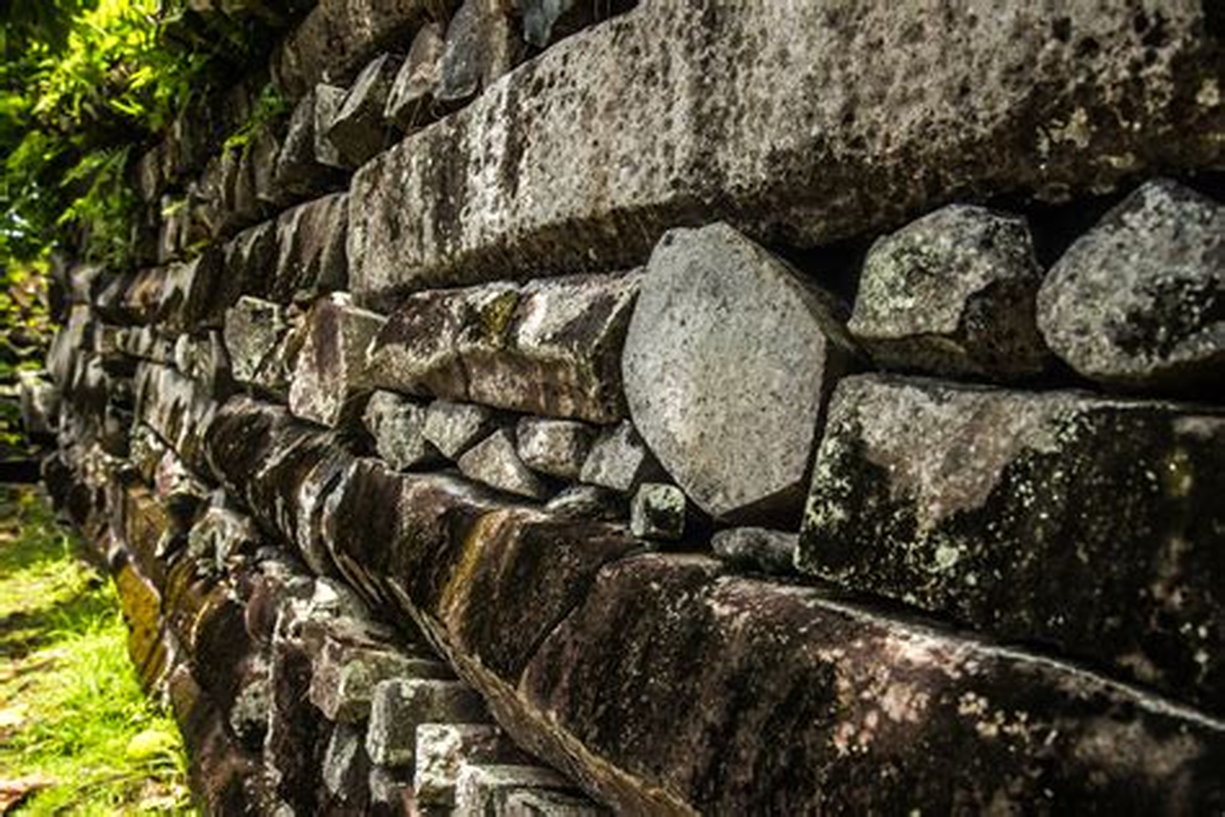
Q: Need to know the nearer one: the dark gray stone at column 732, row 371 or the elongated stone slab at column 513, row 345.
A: the dark gray stone
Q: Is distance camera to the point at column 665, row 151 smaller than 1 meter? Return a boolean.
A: false
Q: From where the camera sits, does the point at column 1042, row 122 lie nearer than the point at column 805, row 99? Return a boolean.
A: true
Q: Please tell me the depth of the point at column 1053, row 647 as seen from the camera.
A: 1.74 meters
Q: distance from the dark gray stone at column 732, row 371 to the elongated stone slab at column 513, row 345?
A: 0.63 meters
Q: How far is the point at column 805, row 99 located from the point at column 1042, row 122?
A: 0.39 meters
